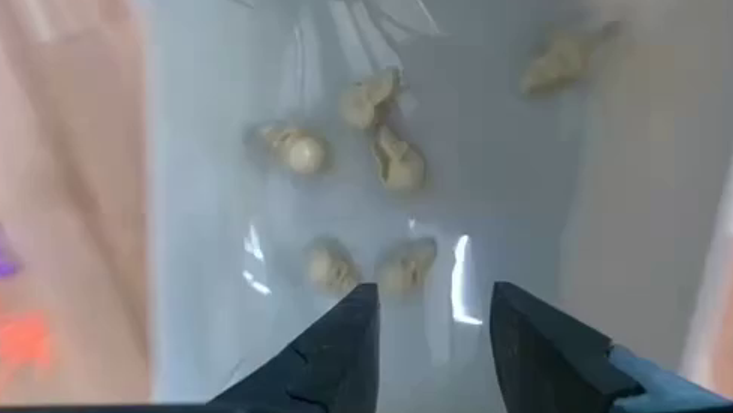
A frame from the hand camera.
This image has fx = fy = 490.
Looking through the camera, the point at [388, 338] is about 0.195 m away.
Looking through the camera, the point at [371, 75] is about 0.175 m away.
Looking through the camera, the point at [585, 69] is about 0.164 m away.
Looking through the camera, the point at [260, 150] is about 0.186 m away.
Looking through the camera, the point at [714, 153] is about 0.165 m away.
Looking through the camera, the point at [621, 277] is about 0.178 m away.
